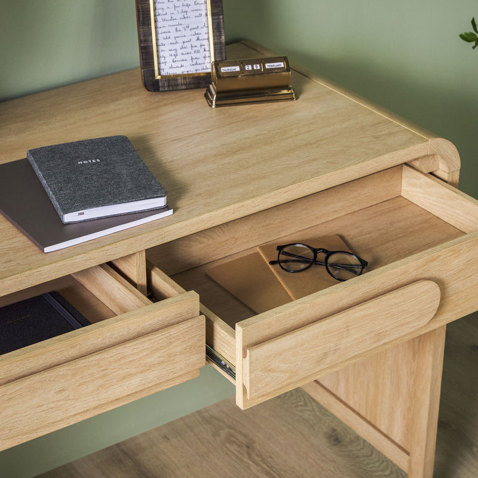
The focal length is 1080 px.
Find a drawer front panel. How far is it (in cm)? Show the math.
Location: (338, 338)
Opposite edges: (245, 381), (438, 293)
Apparent size = sqrt((438 - 245)^2 + (381 - 293)^2) = 212 px
True size ≈ 28.5 cm
Depth = focal length * true size / apparent size = 1080 * 28.5 / 212 = 145.2 cm
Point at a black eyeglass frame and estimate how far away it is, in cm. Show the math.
Location: (316, 262)
Opposite edges: (271, 260), (367, 264)
Apparent size = sqrt((367 - 271)^2 + (264 - 260)^2) = 96 px
True size ≈ 14.5 cm
Depth = focal length * true size / apparent size = 1080 * 14.5 / 96 = 163.1 cm
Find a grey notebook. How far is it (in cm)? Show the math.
Location: (96, 178)
Opposite edges: (31, 165), (165, 190)
Apparent size = sqrt((165 - 31)^2 + (190 - 165)^2) = 136 px
True size ≈ 18.8 cm
Depth = focal length * true size / apparent size = 1080 * 18.8 / 136 = 149.3 cm
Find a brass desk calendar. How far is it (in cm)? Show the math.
Location: (250, 81)
Opposite edges: (209, 86), (289, 77)
Apparent size = sqrt((289 - 209)^2 + (86 - 77)^2) = 81 px
True size ≈ 13.0 cm
Depth = focal length * true size / apparent size = 1080 * 13.0 / 81 = 173.3 cm
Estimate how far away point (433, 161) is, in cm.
169.8
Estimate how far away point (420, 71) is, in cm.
225.1
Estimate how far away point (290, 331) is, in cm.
141.4
